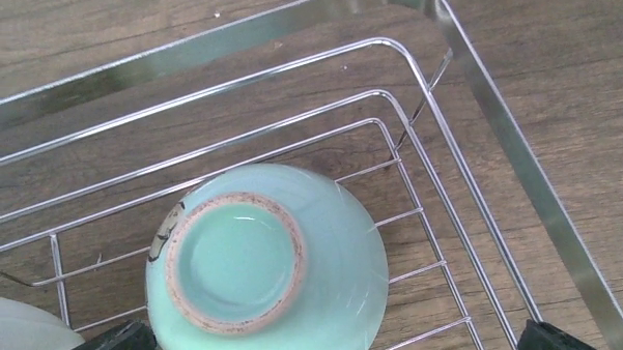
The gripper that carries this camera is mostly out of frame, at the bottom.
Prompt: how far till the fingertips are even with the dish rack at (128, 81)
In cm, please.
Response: 9

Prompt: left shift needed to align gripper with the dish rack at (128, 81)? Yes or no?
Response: yes

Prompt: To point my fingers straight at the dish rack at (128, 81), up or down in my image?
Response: up

